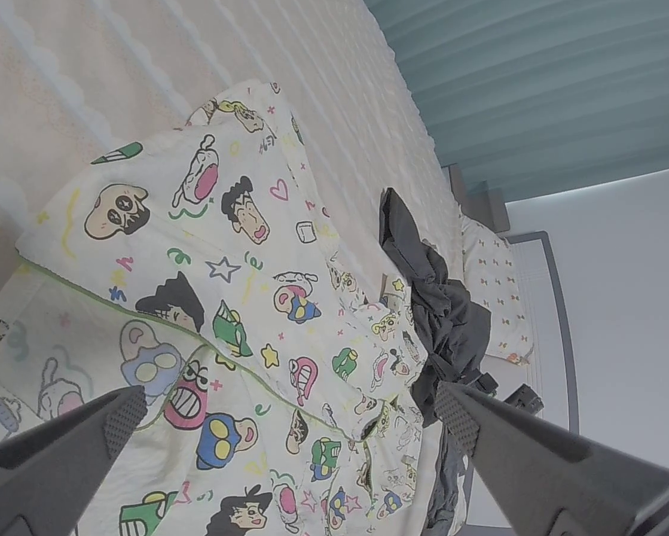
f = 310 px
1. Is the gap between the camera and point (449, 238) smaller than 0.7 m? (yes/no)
No
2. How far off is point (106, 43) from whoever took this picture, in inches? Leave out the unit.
6
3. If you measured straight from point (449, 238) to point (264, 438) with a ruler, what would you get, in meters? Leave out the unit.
1.08
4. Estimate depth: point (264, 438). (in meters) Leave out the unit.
0.24
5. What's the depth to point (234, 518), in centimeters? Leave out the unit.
20
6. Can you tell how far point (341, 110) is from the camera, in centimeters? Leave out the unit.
49
